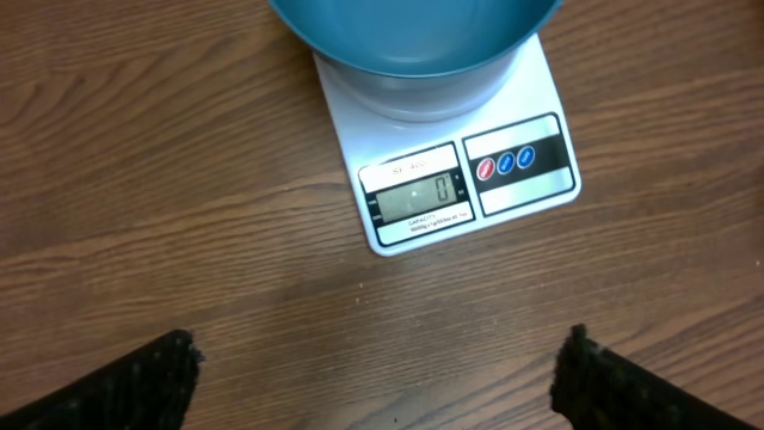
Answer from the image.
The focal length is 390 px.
Q1. What should the robot do to move the scale at (451, 174) to where the display at (420, 196) is? Give the distances along the camera's left/right, up/down and forward/back.
A1. 21 millimetres left / 14 millimetres down / 0 millimetres back

Q2. In terms of width, is the display larger than 50 millimetres? Write 1 for yes and 0 for no.
A2. 0

